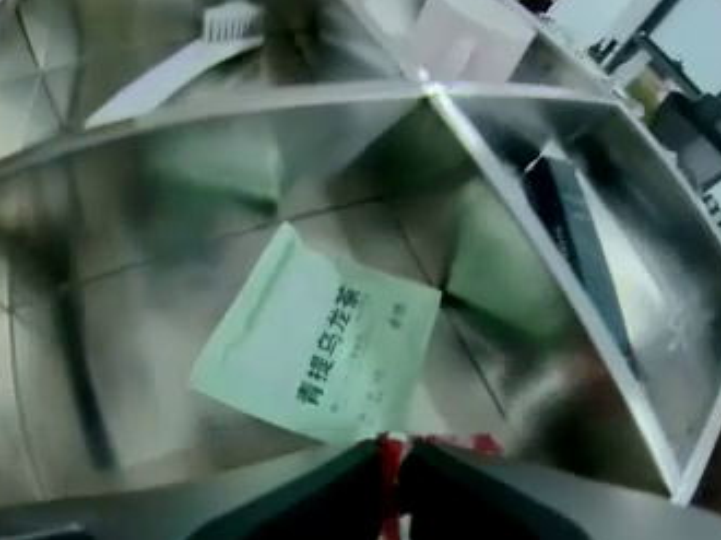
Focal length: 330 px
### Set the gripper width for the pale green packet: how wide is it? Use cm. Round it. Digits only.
9

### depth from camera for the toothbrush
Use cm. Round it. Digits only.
17

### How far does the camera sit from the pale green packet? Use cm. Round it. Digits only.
14

